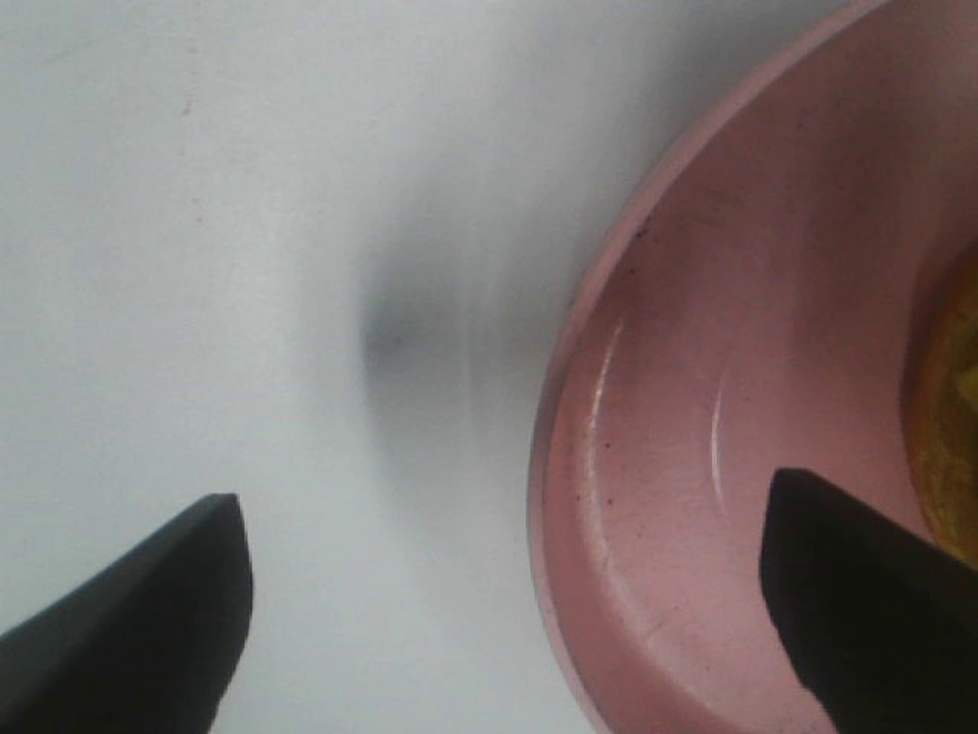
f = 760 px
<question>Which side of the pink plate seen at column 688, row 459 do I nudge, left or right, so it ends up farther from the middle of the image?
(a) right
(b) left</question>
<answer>(b) left</answer>
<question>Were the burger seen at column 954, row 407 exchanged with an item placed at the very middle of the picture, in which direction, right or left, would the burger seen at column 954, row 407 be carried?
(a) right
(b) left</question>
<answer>(b) left</answer>
